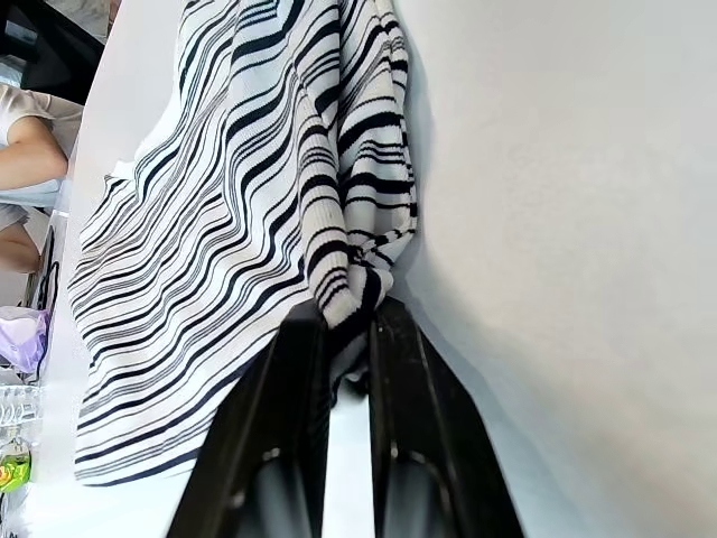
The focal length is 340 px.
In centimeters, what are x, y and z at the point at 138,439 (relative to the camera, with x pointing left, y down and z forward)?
(12.4, 8.4, 18.8)

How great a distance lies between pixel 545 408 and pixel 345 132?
3.91 inches

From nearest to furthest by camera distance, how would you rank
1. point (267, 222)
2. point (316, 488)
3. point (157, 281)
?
point (316, 488), point (267, 222), point (157, 281)

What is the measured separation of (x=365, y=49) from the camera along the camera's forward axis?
118mm

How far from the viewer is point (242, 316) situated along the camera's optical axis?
145 millimetres

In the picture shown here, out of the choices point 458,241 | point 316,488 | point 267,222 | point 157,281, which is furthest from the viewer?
point 157,281

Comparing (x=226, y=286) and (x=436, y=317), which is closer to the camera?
(x=436, y=317)

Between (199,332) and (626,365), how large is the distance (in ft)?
0.542

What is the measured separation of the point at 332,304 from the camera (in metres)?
0.084

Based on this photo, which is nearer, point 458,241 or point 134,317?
point 458,241

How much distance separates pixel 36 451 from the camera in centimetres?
45.5

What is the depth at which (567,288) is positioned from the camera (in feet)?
0.253

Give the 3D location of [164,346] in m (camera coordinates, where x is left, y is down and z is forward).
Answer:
(0.112, 0.033, 0.193)

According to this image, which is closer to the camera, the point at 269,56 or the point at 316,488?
the point at 316,488

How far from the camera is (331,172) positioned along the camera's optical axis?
106mm

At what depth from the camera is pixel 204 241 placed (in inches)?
7.29

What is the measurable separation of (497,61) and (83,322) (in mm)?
346

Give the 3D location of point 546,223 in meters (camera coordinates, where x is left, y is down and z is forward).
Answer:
(-0.045, -0.016, 0.083)

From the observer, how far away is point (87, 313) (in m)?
0.287

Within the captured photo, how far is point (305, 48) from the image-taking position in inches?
5.27

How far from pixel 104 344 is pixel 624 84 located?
0.318 m

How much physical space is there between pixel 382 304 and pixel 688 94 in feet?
0.255

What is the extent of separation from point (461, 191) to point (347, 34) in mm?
79
